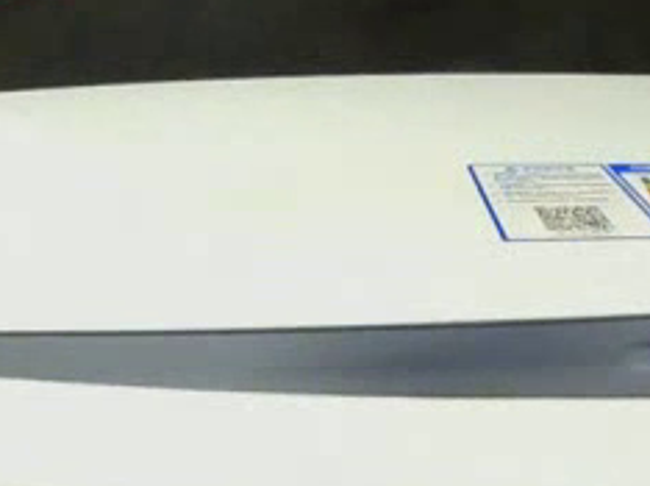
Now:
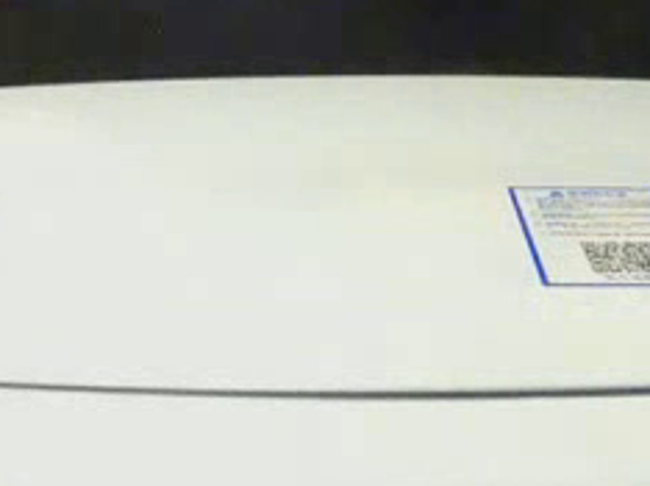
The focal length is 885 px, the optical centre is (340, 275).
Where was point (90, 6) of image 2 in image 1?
[62, 17]
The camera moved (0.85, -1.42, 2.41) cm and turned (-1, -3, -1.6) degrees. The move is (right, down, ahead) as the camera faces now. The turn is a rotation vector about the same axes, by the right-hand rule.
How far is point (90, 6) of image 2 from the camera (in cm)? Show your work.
In image 1: (62, 17)
Lens distortion: too large to triangulate
Depth ≈ 49.7 cm
